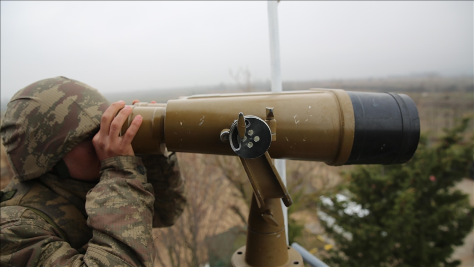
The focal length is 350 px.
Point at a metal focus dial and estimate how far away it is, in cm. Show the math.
Position in the image: (250, 137)
Endpoints: (241, 113), (257, 157)
Apparent size = √((257 - 241)² + (157 - 113)²) = 47 px
Actual size ≈ 9.1 cm
Distance from the camera = focal length × actual size / apparent size = 350 × 9.1 / 47 = 67.8 cm
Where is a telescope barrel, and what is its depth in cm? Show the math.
Position in the image: (295, 124)
Endpoints: (124, 124), (418, 126)
Apparent size = √((418 - 124)² + (126 - 124)²) = 294 px
Actual size ≈ 65.9 cm
Distance from the camera = focal length × actual size / apparent size = 350 × 65.9 / 294 = 78.5 cm
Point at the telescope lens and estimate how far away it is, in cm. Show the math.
Position in the image: (383, 128)
Endpoints: (382, 163), (385, 93)
Apparent size = √((385 - 382)² + (163 - 93)²) = 70 px
Actual size ≈ 15.7 cm
Distance from the camera = focal length × actual size / apparent size = 350 × 15.7 / 70 = 78.5 cm
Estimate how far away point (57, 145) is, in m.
0.88
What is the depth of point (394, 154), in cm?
79.7
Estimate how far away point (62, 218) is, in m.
0.88
